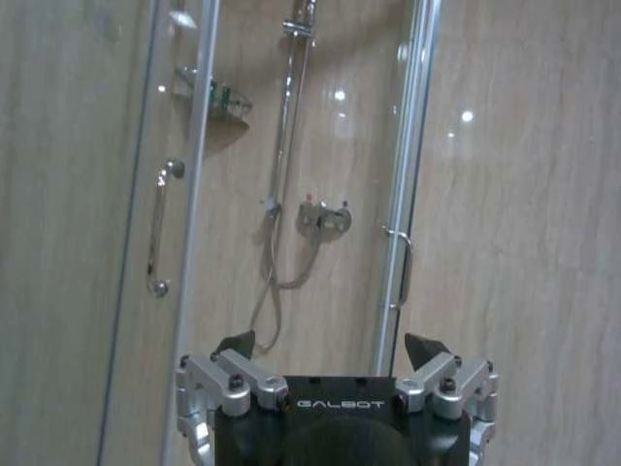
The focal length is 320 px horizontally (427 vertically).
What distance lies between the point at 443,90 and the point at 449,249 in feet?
1.55

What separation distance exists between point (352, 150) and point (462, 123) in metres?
0.44

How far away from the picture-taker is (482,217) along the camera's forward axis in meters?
1.24

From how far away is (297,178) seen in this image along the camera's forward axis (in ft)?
4.29

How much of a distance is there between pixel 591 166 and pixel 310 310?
1.15m

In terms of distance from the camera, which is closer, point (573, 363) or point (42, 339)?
point (42, 339)

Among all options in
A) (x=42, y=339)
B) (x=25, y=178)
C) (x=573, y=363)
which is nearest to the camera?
(x=25, y=178)

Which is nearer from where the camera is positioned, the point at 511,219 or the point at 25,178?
the point at 25,178

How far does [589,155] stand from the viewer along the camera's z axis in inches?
47.81

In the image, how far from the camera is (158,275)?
49.9cm

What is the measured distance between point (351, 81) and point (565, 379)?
1187 mm

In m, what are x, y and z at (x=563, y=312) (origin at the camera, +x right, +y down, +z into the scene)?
(0.939, 0.223, 1.200)

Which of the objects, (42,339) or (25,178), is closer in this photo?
(25,178)

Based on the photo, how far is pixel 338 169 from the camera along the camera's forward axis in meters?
1.30

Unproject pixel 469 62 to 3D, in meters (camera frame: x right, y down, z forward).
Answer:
(0.608, -0.510, 1.257)

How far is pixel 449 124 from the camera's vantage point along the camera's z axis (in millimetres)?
1264

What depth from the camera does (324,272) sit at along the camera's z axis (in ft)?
4.19

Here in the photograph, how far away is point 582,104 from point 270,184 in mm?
1232

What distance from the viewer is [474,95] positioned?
1.26 meters

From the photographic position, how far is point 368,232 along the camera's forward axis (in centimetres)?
127.2

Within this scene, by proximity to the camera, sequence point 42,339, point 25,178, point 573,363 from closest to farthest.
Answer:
point 25,178 → point 42,339 → point 573,363

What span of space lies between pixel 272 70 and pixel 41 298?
979 mm

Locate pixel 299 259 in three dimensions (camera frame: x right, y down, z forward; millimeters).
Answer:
(-66, 77, 1289)
